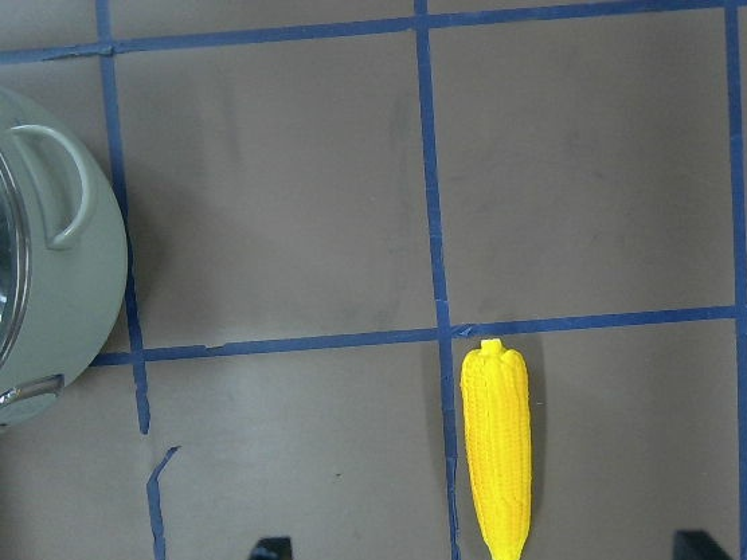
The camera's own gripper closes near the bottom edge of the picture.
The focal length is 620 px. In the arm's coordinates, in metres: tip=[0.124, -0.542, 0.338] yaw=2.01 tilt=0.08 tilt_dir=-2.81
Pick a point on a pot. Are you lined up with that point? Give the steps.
Pot: at (63, 255)
Where the gripper would land: (448, 384)
Error right in the image ≈ -0.236 m
Error up in the image ≈ 0.100 m
Image right, in the arm's axes = (cos(yaw), sin(yaw)) = (cos(2.01), sin(2.01)) = (-0.425, 0.905)
Image up, in the arm's axes = (-sin(yaw), cos(yaw)) = (-0.905, -0.425)
Move = error right · image right + error up · image up = -0.236 · (-0.425, 0.905) + 0.100 · (-0.905, -0.425) = (0.010, -0.256) m
Goal = tip + move = (0.124, -0.542) + (0.010, -0.256) = (0.134, -0.798) m
Length of the move = √(0.010² + (-0.256)²) = 0.256 m
Lined up (within 0.02 m)? 0.256 ≥ 0.02, so no
